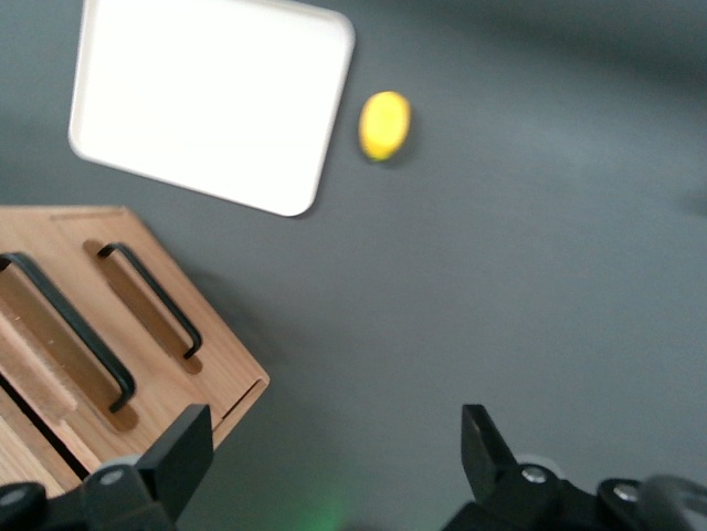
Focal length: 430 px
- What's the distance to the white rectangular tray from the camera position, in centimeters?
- 58.1 cm
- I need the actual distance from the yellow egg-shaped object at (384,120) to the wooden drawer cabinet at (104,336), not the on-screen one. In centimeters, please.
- 39.7 cm
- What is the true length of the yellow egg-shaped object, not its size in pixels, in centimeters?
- 8.5 cm
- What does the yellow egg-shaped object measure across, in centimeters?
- 5.9 cm
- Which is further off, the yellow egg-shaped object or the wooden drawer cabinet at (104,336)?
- the yellow egg-shaped object
